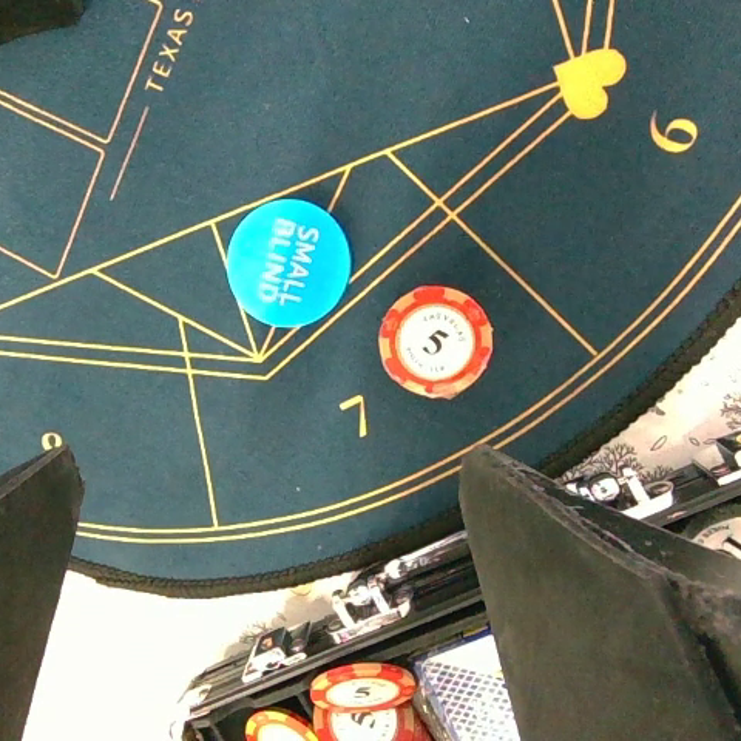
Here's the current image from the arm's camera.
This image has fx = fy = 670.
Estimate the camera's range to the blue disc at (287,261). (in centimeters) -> That's 26.4cm.
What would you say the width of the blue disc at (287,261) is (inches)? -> I'd say 2.0in.
